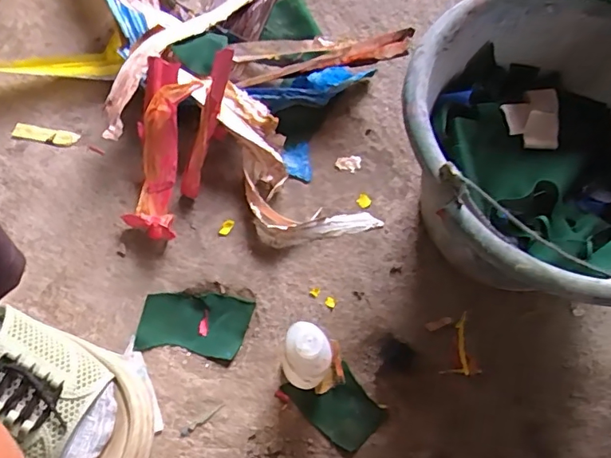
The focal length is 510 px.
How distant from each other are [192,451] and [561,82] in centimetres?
44.6

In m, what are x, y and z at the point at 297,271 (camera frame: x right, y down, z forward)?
(-0.008, 0.039, 0.468)

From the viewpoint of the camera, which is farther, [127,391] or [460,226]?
[127,391]

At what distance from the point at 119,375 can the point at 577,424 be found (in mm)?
377

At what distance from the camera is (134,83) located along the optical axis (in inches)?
18.74

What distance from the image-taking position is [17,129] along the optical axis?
1.671ft

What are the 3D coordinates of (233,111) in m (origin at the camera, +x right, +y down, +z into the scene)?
(-0.069, -0.113, 0.489)

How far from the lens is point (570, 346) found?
0.452 meters

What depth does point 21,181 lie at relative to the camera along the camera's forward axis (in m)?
0.484

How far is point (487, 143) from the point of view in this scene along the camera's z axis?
42.1 centimetres

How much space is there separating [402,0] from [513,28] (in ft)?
0.685

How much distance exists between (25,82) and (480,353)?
525 mm

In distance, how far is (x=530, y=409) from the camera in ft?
1.401

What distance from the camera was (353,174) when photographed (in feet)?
1.681

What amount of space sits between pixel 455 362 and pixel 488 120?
0.207 metres

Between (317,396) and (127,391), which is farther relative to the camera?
(317,396)

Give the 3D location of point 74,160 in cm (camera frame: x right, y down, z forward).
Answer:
(-22.6, -6.7, 49.8)

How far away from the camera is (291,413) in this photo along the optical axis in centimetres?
41.6

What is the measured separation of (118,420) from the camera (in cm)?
37.7

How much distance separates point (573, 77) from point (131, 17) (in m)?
0.430

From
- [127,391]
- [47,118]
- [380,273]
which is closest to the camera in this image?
[127,391]

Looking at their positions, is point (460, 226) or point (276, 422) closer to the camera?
point (460, 226)

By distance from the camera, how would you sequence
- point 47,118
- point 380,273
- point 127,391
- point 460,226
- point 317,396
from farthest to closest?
1. point 47,118
2. point 380,273
3. point 317,396
4. point 127,391
5. point 460,226
